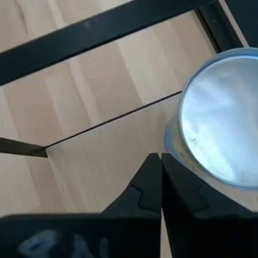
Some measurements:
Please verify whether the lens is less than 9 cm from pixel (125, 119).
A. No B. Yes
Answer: A
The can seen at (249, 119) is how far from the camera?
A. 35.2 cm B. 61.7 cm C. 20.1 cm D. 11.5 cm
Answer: D
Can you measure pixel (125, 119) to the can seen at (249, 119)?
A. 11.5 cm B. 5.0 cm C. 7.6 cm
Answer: A
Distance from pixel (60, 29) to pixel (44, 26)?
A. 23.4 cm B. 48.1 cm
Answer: A
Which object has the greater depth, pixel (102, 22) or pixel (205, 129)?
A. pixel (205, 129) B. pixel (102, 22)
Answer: A
